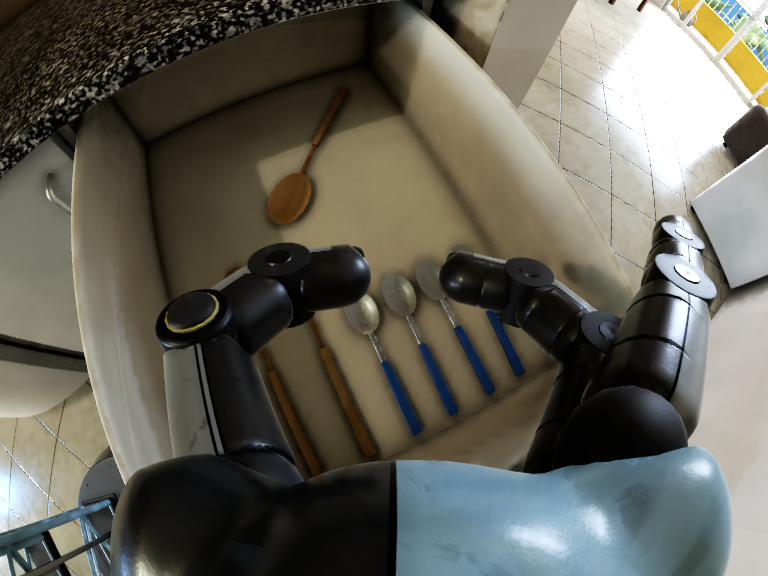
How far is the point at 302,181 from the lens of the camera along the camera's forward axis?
0.45 m

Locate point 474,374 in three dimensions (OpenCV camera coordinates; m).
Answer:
(0.112, 0.107, 0.405)

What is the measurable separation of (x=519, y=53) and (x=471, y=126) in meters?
0.14

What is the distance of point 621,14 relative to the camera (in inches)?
81.54

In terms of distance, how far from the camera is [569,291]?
0.383 feet

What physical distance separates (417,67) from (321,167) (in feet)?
0.65

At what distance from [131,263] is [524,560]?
0.43 metres

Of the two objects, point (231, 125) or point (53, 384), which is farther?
point (53, 384)

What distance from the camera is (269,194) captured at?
0.45 metres

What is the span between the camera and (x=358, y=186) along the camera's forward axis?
462 mm

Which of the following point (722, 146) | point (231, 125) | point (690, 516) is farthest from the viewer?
point (722, 146)

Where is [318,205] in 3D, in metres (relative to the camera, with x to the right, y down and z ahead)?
(-0.089, -0.112, 0.449)

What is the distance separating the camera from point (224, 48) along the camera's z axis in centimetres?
38.3

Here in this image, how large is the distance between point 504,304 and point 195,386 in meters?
0.11

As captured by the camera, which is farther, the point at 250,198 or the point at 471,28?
the point at 250,198

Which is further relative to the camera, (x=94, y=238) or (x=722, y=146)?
(x=722, y=146)

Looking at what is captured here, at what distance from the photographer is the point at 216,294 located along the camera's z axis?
107mm

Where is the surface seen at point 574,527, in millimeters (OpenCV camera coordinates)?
(19, 24, 25)

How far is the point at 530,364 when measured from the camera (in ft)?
1.36

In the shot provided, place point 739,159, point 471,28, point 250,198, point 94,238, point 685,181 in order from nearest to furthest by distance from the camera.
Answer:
point 94,238, point 471,28, point 250,198, point 685,181, point 739,159

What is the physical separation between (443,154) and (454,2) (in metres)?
0.22

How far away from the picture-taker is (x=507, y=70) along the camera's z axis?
1.246 feet

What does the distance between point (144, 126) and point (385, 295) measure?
0.49 m
